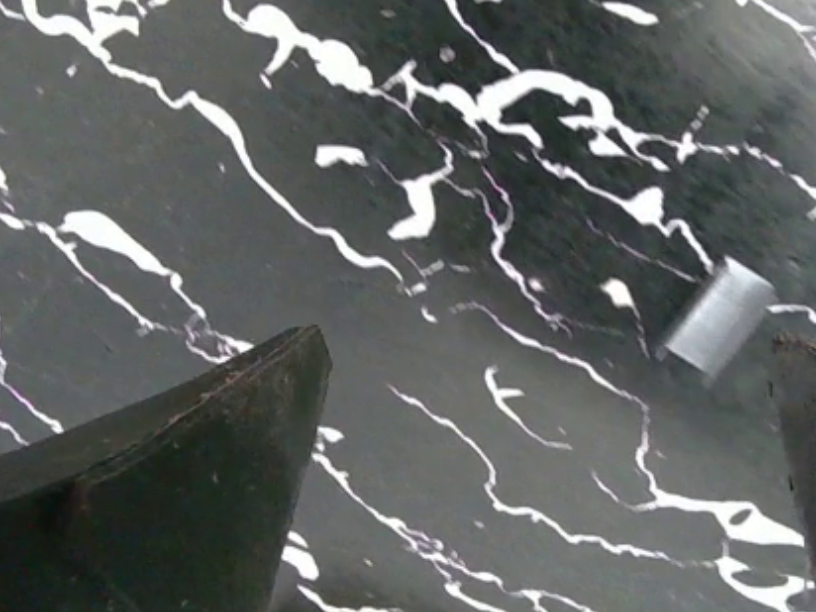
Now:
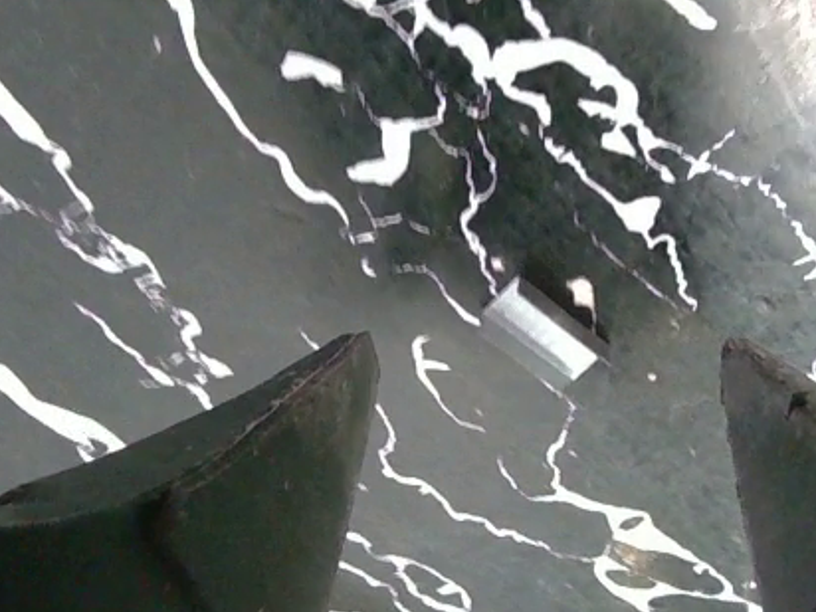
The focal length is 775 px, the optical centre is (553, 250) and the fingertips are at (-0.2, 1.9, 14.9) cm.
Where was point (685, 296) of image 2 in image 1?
[714, 274]
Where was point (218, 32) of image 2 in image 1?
[263, 144]
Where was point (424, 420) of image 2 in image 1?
[515, 448]
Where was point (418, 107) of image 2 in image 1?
[430, 162]
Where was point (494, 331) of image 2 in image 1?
[552, 349]
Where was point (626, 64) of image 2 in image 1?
[590, 75]
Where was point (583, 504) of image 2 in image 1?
[686, 505]
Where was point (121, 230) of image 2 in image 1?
[231, 329]
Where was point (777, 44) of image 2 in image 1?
[716, 17]
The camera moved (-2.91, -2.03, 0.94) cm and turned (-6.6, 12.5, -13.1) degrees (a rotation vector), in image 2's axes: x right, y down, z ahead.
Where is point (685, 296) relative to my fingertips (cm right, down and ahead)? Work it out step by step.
In image 1: (714, 274)
Lens distortion: small
Corrected for the turn = (714, 274) rotated by (6.6, -12.5, 13.1) degrees = (545, 202)
Disparity in x = 545 − 685 = -140 px
Pixels from centre = 545 − 553 = -8 px
Depth = (focal length × move right − pixels from centre × move ahead) ÷ disparity = (775 × (-2.91) − (-8) × 0.94) ÷ (-140) = (-2255.25 − (-7.52)) ÷ (-140) = -2247.73 ÷ (-140) = 16.1 cm
Right of the camera = (x − centre x) × depth ÷ focal length = (685 − 553) × 16.1 ÷ 775 = 2.7 cm
Down from the camera = (y − centre y) × depth ÷ focal length = (296 − 250) × 16.1 ÷ 775 = 1.0 cm
Offset = (right, down, depth) − fingertips = (2.7, 1.0, 16.1) − (-0.2, 1.9, 14.9) = (2.9, -0.9, 1.2) cm
Is that point where the fingertips would close? no
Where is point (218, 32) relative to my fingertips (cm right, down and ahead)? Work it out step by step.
In image 1: (263, 144)
Lens distortion: small
Corrected for the turn = (263, 144) rotated by (6.6, -12.5, 13.1) degrees = (87, -60)
Disparity in x = 87 − 218 = -131 px
Pixels from centre = 87 − 553 = -466 px
Depth = (focal length × move right − pixels from centre × move ahead) ÷ disparity = (775 × (-2.91) − (-466) × 0.94) ÷ (-131) = (-2255.25 − (-438.04)) ÷ (-131) = -1817.21 ÷ (-131) = 13.9 cm
Right of the camera = (x − centre x) × depth ÷ focal length = (218 − 553) × 13.9 ÷ 775 = -6.0 cm
Down from the camera = (y − centre y) × depth ÷ focal length = (32 − 250) × 13.9 ÷ 775 = -3.9 cm
Offset = (right, down, depth) − fingertips = (-6.0, -3.9, 13.9) − (-0.2, 1.9, 14.9) = (-5.8, -5.8, -1.0) cm
Is that point where the fingertips would close? no
